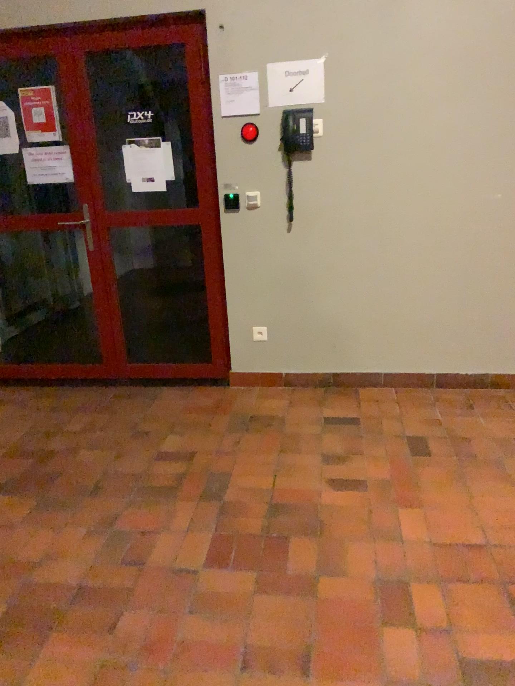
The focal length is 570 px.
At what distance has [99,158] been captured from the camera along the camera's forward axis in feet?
11.1

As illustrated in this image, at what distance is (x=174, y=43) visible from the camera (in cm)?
309

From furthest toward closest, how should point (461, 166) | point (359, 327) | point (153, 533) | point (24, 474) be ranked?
point (359, 327), point (461, 166), point (24, 474), point (153, 533)

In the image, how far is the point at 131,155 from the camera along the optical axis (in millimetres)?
3340

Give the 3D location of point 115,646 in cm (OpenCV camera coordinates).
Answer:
(-42, 94, 171)

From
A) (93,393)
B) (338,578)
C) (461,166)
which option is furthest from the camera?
(93,393)

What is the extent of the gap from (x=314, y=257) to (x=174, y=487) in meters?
1.52

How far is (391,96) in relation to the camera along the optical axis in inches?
116

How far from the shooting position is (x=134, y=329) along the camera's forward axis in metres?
4.62

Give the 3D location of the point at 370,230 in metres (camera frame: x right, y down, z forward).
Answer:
(0.64, -0.59, 3.17)

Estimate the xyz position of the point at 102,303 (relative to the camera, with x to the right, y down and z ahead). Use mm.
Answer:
(-987, -209, 3627)

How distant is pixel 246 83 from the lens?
3020mm

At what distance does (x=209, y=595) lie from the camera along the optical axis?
189cm

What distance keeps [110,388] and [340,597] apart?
7.44 ft

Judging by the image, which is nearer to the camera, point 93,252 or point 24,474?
point 24,474

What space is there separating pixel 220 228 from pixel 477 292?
151cm

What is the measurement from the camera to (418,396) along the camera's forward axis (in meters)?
3.26

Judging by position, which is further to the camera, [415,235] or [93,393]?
[93,393]

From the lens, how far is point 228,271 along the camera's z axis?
11.1 ft

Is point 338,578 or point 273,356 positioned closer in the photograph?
point 338,578

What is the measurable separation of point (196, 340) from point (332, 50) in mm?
2303

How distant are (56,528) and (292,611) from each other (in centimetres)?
104

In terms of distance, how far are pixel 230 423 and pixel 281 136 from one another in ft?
5.20
